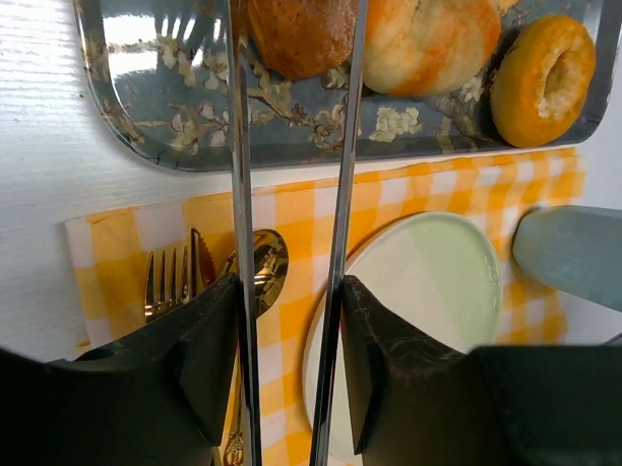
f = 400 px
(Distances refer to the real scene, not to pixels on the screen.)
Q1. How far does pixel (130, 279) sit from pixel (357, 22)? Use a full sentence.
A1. Between pixel (357, 22) and pixel (130, 279), the distance is 0.164 m.

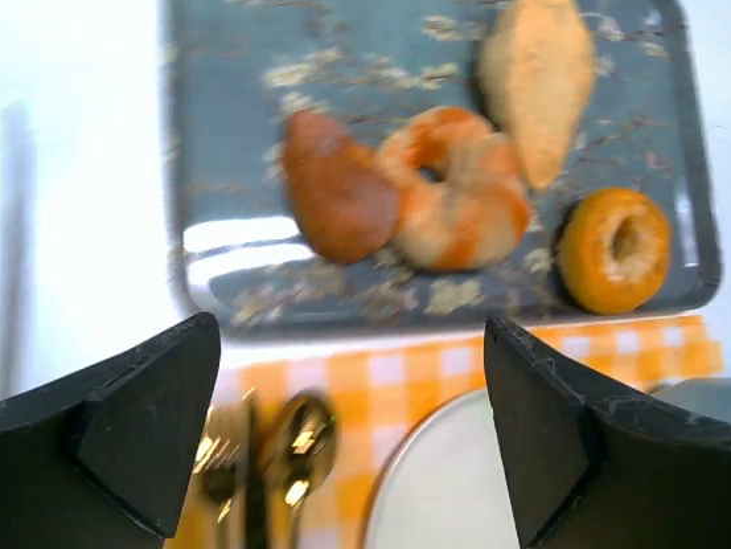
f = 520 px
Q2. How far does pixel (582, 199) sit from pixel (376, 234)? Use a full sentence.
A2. Between pixel (376, 234) and pixel (582, 199), the distance is 0.198 m.

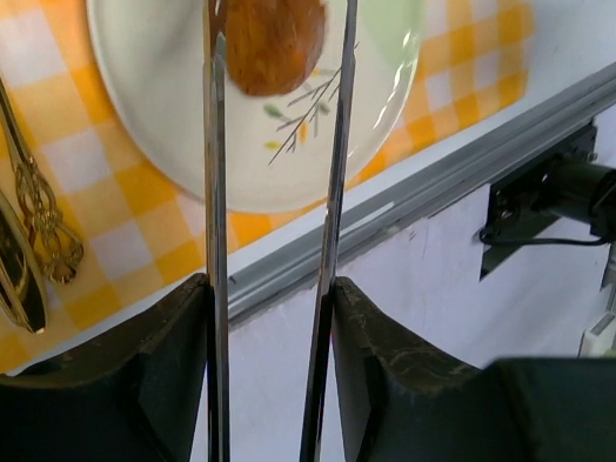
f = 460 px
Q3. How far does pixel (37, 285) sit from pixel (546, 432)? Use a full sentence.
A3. Between pixel (546, 432) and pixel (37, 285), the distance is 0.241 m.

